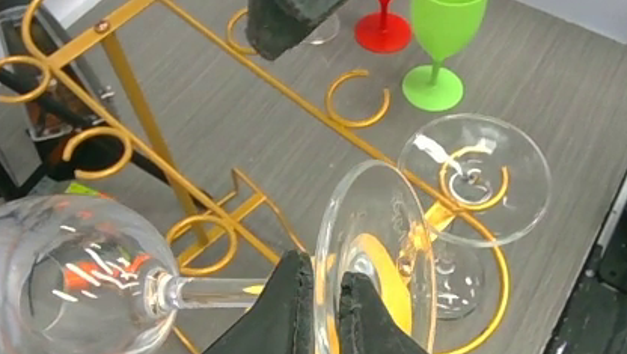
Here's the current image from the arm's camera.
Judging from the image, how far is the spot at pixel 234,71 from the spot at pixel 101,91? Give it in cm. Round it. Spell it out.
sixteen centimetres
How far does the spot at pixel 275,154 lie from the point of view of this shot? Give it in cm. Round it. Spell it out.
seventy-five centimetres
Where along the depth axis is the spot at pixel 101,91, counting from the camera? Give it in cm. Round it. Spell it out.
seventy-five centimetres
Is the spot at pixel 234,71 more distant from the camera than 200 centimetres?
no
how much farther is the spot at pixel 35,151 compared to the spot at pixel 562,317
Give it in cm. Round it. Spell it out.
thirteen centimetres
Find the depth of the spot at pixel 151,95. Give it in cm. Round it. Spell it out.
eighty-one centimetres
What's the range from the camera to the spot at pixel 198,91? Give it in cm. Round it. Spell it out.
eighty-one centimetres
